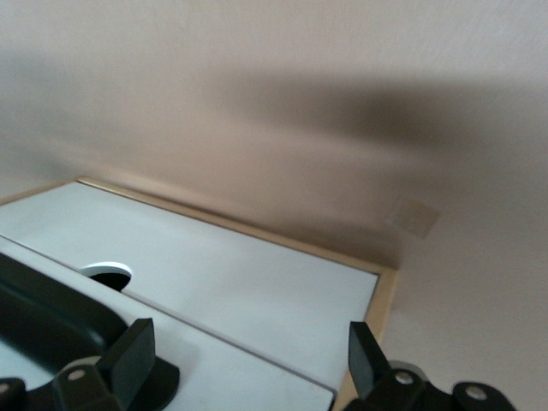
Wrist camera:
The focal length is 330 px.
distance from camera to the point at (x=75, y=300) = 0.170 metres
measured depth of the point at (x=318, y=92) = 0.214 metres
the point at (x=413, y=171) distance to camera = 0.207 metres
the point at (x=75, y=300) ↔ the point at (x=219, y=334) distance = 0.076 metres
